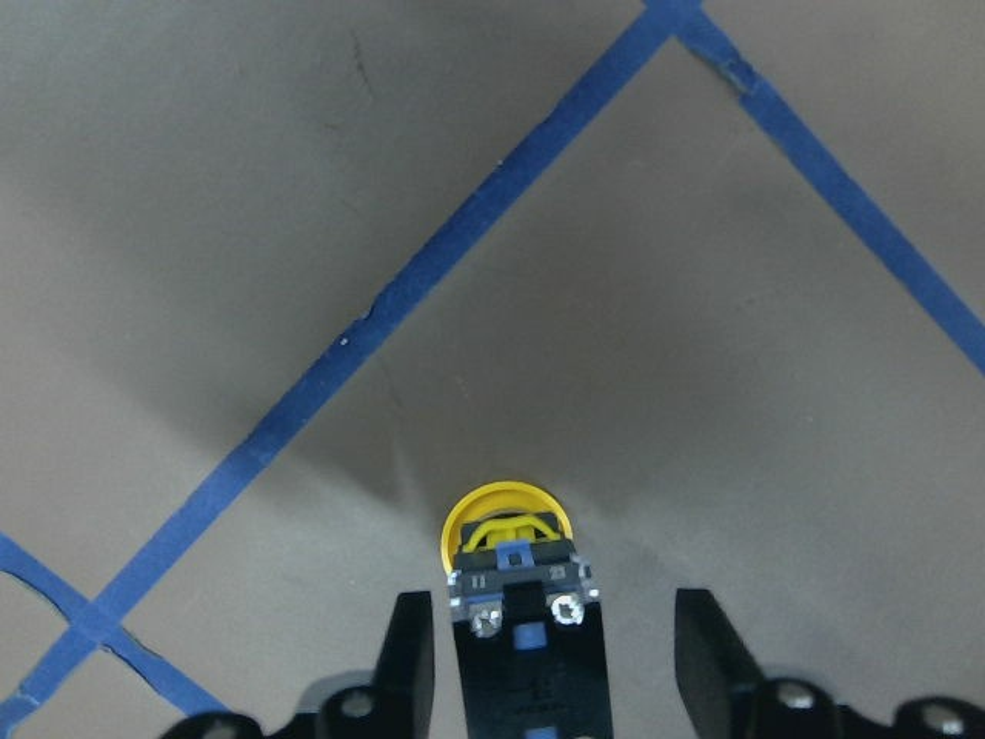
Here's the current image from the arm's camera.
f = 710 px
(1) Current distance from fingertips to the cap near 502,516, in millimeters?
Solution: About 37 mm straight-line.
